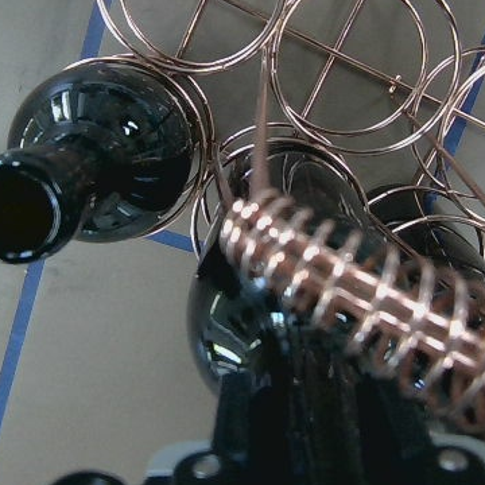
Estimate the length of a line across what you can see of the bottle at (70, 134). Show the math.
Physical size ≈ 6.6 cm
Edges: (57, 76), (96, 240)
Size in pixels = √((96 − 57)² + (240 − 76)²) = 169 px
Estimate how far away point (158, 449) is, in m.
0.46
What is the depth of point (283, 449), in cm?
11.4
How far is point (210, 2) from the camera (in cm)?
38.3
